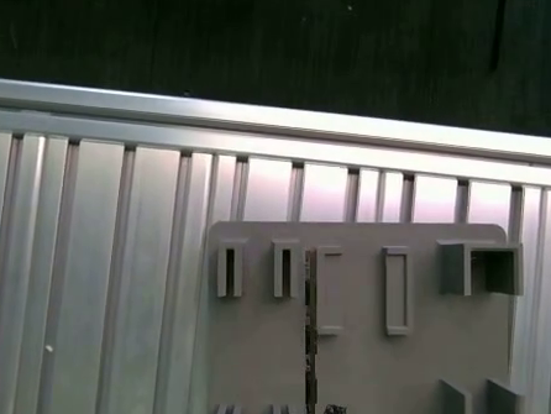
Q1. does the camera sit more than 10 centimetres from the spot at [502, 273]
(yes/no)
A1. Yes.

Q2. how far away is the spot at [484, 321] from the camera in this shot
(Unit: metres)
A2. The spot at [484, 321] sits about 0.335 metres away.

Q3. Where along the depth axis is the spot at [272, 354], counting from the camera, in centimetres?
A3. Around 32.9 centimetres.

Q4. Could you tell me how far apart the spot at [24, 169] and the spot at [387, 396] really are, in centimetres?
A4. Around 29.6 centimetres.

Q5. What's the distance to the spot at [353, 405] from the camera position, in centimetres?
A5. That's 32.6 centimetres.

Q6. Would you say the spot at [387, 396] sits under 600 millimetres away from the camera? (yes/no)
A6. Yes.

